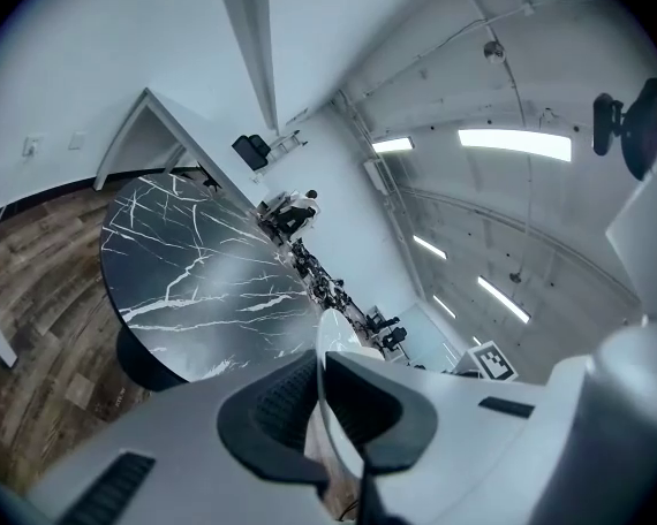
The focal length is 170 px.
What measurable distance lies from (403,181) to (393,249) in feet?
7.629

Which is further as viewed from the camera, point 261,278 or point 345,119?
point 345,119

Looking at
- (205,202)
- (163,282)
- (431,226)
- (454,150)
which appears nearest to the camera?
(163,282)

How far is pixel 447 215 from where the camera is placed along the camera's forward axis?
12.590 ft

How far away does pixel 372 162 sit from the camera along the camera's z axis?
403.0 centimetres

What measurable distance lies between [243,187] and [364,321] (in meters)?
5.599

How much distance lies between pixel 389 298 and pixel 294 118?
21.709 ft

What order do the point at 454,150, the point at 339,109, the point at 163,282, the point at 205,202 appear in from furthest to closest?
the point at 339,109 → the point at 454,150 → the point at 205,202 → the point at 163,282

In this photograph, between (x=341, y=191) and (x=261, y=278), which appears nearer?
(x=261, y=278)

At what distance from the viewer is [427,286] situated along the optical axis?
671.8 cm

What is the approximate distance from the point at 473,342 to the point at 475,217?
4840 mm

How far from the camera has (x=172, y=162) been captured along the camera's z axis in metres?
1.251

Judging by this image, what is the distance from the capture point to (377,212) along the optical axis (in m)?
5.199

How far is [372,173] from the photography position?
4386mm

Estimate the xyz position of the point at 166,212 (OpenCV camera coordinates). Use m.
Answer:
(-0.395, -0.128, 0.323)

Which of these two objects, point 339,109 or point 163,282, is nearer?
point 163,282

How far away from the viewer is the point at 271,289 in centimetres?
58.0

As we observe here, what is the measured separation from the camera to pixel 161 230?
0.286 m

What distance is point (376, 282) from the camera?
20.480 feet

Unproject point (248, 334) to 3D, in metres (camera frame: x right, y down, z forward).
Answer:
(-0.179, 0.162, 0.350)

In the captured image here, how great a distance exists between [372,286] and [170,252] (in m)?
6.363

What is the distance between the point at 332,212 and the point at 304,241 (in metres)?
1.147

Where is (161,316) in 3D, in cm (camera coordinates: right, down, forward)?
(-25.9, 8.2, 19.8)
